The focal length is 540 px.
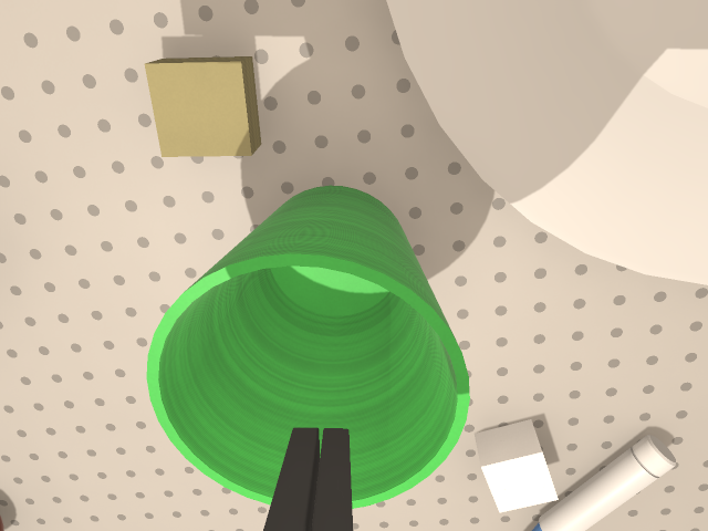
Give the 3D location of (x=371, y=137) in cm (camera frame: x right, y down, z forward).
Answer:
(0.6, -4.5, 19.1)

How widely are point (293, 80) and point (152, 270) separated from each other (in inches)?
3.78

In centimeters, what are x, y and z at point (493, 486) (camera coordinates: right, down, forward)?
(6.1, 9.6, 23.6)

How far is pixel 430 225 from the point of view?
205 millimetres

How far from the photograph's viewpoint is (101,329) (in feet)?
0.768

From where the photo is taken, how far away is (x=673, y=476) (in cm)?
25.4

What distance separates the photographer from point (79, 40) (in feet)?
0.597

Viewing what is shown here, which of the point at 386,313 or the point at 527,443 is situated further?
the point at 527,443

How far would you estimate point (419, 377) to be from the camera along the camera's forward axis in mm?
166

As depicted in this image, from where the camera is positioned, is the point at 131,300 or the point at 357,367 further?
the point at 131,300

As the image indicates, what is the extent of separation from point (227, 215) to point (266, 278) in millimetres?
28

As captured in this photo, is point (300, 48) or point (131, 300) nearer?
point (300, 48)

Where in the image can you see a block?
(205,106)

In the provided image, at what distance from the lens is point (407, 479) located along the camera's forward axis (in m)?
0.147

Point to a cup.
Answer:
(312, 352)

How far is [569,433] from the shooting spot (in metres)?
0.246

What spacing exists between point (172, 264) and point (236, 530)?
0.515 ft

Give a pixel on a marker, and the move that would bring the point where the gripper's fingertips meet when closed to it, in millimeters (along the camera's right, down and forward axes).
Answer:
(610,487), offset (121, 59, 120)

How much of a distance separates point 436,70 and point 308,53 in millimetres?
45

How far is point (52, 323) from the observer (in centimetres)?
23.4
